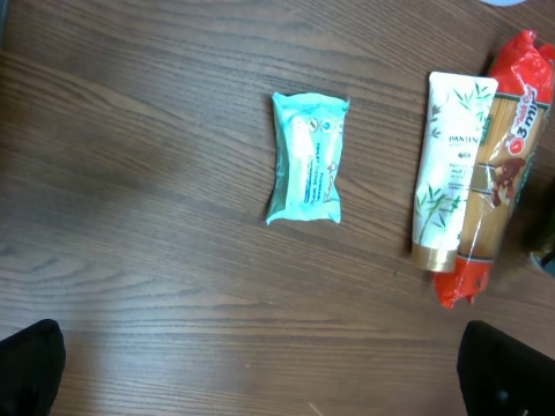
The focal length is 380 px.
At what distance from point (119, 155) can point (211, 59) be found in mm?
119

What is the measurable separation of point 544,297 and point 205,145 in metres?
0.538

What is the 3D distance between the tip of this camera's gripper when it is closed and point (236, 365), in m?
0.369

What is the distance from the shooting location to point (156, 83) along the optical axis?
0.324m

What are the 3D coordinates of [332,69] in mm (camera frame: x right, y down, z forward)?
(53, -136, 372)

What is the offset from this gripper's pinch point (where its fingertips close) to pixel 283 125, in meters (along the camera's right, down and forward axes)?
(0.012, -0.111, 0.255)

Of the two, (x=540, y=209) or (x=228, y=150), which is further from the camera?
(x=540, y=209)

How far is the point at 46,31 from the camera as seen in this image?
0.945ft

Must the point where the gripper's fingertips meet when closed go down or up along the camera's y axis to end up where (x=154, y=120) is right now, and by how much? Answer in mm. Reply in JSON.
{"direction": "up", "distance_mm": 113}

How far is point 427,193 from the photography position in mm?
422

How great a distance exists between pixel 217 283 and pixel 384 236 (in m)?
0.200

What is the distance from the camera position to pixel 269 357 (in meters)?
0.442

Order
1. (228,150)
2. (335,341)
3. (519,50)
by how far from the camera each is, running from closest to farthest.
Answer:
1. (228,150)
2. (519,50)
3. (335,341)

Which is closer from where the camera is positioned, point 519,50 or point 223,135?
point 223,135

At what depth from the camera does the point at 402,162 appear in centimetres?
42.7

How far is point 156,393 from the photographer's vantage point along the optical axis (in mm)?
407

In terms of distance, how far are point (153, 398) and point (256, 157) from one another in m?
0.289

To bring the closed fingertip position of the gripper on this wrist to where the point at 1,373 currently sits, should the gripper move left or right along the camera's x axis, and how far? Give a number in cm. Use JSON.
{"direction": "left", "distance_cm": 4.9}

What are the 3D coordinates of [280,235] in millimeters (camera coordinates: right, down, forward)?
(2, 29, 403)

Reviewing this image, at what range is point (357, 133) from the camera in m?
0.400

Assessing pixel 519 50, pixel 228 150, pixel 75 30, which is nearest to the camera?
pixel 75 30

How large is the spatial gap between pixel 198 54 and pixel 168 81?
3.6cm

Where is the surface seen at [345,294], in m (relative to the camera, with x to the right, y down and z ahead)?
(0.079, 0.102, 0.451)

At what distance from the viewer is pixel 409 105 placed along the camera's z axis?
1.346 ft

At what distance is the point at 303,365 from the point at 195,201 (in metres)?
0.248

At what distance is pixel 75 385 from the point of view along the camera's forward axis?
1.231 ft

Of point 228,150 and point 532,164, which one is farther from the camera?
point 532,164
